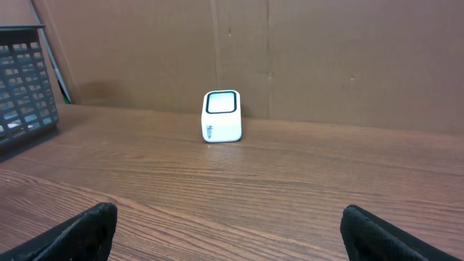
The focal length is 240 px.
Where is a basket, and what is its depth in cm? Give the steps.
Pixel: (25, 80)
Opposite edges: (29, 25), (29, 138)
Size in the image = 138 - 25 = 113 px
True size ≈ 26.4 cm
Depth = focal length × true size / size in the image = 240 × 26.4 / 113 = 56.1 cm
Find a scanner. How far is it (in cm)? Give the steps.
Pixel: (222, 117)
Opposite edges: (200, 117), (241, 115)
Size in the image = √((241 - 200)² + (117 - 115)²) = 41 px
True size ≈ 9.2 cm
Depth = focal length × true size / size in the image = 240 × 9.2 / 41 = 53.9 cm
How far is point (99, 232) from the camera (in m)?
0.084
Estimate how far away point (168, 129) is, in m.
0.635
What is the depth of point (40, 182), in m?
0.451
